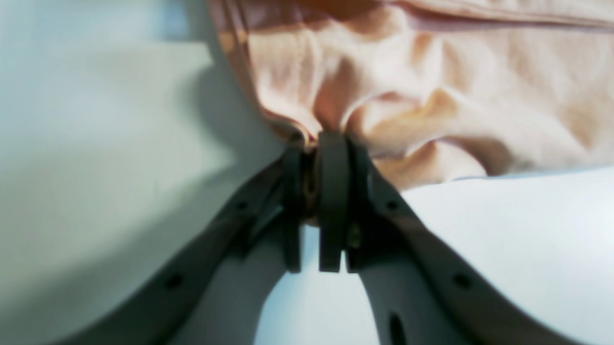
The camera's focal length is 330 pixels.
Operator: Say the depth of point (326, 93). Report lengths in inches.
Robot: I'd say 4.6in.
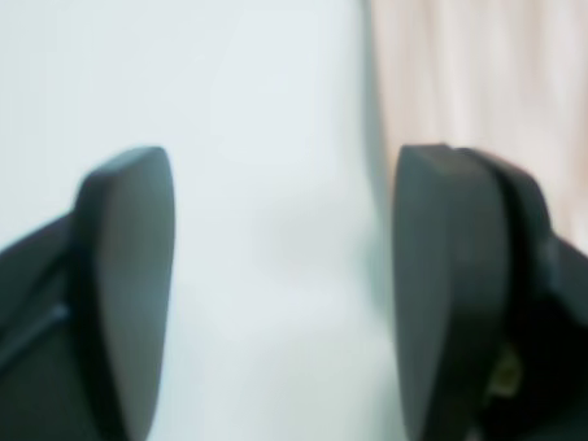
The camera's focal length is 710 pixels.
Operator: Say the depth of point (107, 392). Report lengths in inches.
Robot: I'd say 3.6in.
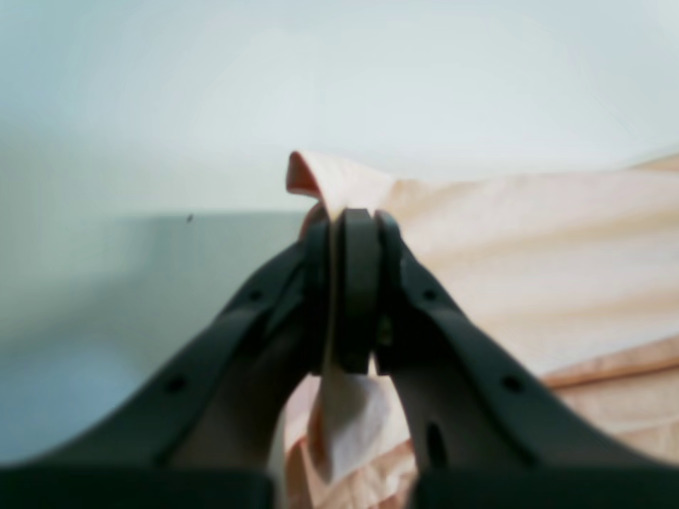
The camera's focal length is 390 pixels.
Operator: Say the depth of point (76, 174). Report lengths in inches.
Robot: I'd say 6.7in.
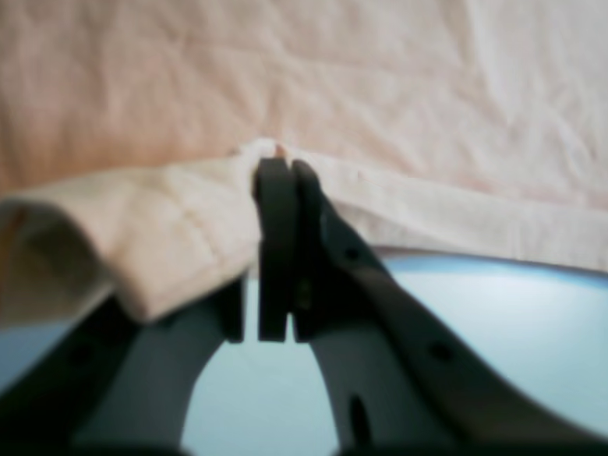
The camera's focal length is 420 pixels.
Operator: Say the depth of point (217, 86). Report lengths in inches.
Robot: I'd say 6.5in.
